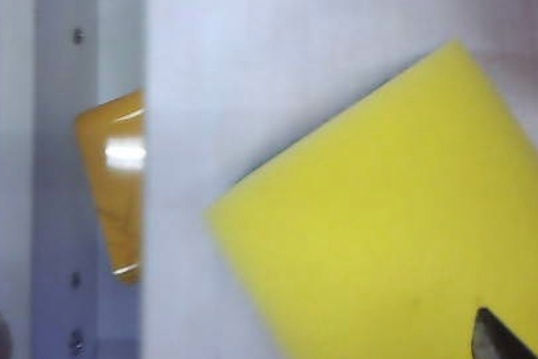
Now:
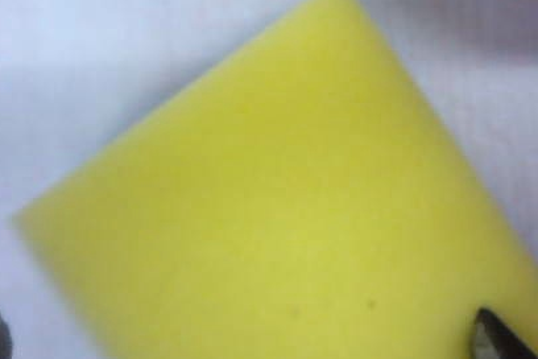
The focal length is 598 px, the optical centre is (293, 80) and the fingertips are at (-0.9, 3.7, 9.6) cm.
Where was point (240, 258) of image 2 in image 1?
[376, 254]
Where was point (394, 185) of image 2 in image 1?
[504, 204]
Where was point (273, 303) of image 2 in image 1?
[403, 292]
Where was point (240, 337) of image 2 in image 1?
[376, 317]
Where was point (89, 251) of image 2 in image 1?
[260, 242]
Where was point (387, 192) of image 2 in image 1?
[497, 209]
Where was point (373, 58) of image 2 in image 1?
[489, 103]
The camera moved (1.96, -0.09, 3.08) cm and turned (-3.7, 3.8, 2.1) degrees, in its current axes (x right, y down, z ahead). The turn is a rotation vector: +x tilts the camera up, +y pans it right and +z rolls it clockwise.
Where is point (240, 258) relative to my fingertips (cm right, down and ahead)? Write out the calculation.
Same point in image 1: (376, 254)
Lens distortion: small
With the camera's turn undone = (376, 254) rotated by (3.7, -3.8, -2.1) degrees = (340, 209)
Shift in x = 340 − 240 = 100 px
Pixels from centre = 340 − 293 = 47 px
Depth = (focal length × move right − pixels from centre × move ahead) ÷ shift = (598 × 1.96 − 47 × 3.08) ÷ 100 = (1172.08 − 144.76) ÷ 100 = 1027.32 ÷ 100 = 10.3 cm
Right of the camera = (x − centre x) × depth ÷ focal length = (240 − 293) × 10.3 ÷ 598 = -0.9 cm
Down from the camera = (y − centre y) × depth ÷ focal length = (258 − 80) × 10.3 ÷ 598 = 3.1 cm
From the fingertips = (right, down, depth) − fingertips = (-0.9, 3.1, 10.3) − (-0.9, 3.7, 9.6) = (0.0, -0.6, 0.7) cm
Would closing now pinch that exact spot? maybe
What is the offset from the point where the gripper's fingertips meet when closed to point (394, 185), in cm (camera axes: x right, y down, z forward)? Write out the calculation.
Same point in image 1: (504, 204)
Lens distortion: small
With the camera's turn undone = (504, 204) rotated by (3.7, -3.8, -2.1) degrees = (462, 155)
Shift in x = 462 − 394 = 68 px
Pixels from centre = 462 − 293 = 169 px
Depth = (focal length × move right − pixels from centre × move ahead) ÷ shift = (598 × 1.96 − 169 × 3.08) ÷ 68 = (1172.08 − 520.52) ÷ 68 = 651.56 ÷ 68 = 9.6 cm
Right of the camera = (x − centre x) × depth ÷ focal length = (394 − 293) × 9.6 ÷ 598 = 1.6 cm
Down from the camera = (y − centre y) × depth ÷ focal length = (185 − 80) × 9.6 ÷ 598 = 1.7 cm
From the fingertips = (right, down, depth) − fingertips = (1.6, 1.7, 9.6) − (-0.9, 3.7, 9.6) = (2.5, -2.0, 0.0) cm
Would closing now pinch that exact spot? maybe
